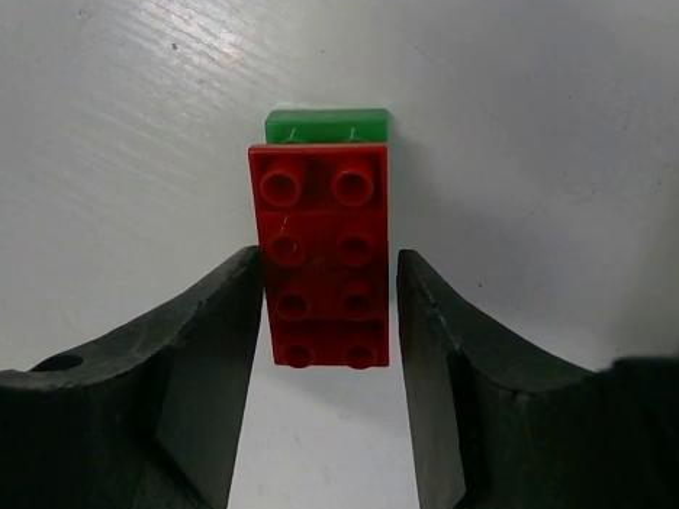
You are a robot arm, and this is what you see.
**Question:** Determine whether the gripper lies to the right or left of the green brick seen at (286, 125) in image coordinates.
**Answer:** right

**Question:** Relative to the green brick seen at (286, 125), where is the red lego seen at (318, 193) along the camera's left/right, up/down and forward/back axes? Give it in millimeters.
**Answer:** right: 9 millimetres, then down: 17 millimetres, then back: 9 millimetres

